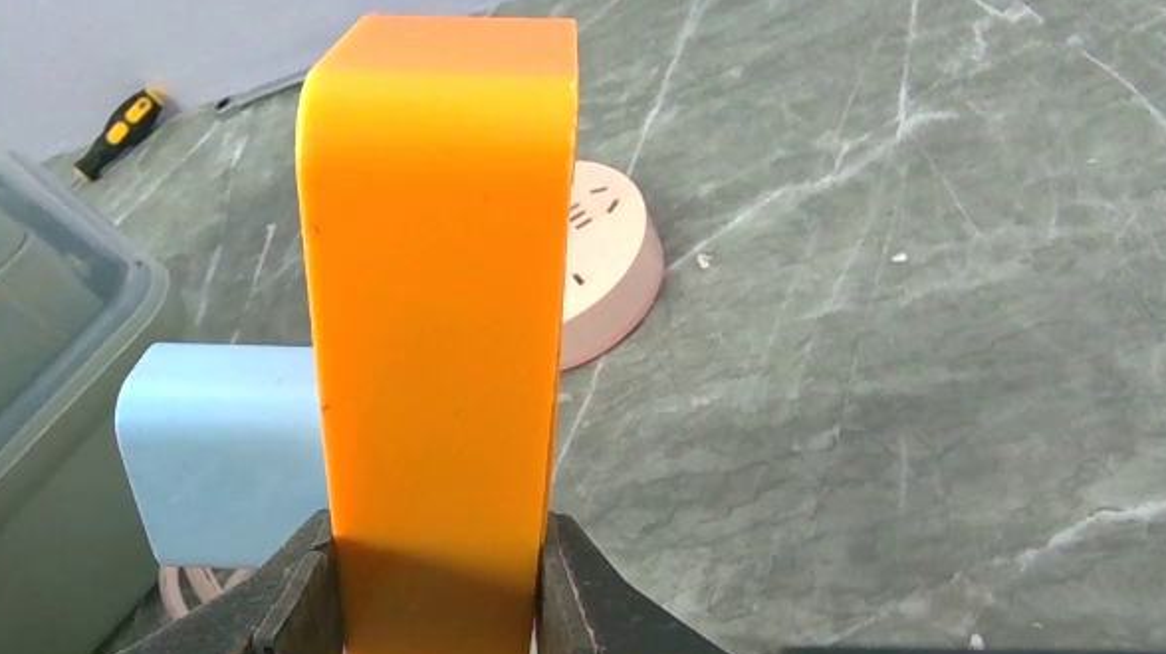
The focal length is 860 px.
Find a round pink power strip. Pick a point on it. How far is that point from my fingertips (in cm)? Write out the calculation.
Where the fingertips would meet: pixel (450, 532), depth ≈ 14.9 cm
Round pink power strip: pixel (617, 260), depth ≈ 35.0 cm
Ahead = object depth − fingertip depth = 35.0 − 14.9 = 20.1 cm
Right of the fingertips ≈ 6.0 cm
Down from the fingertips ≈ -8.5 cm
Total distance = √(ahead² + right² + down²) = √(20.1² + 6.0² + (-8.5)²) = 22.6 cm
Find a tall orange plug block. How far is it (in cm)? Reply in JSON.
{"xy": [441, 96], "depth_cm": 9.3}
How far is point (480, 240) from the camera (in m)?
0.098
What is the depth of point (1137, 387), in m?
0.268
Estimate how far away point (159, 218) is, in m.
0.587
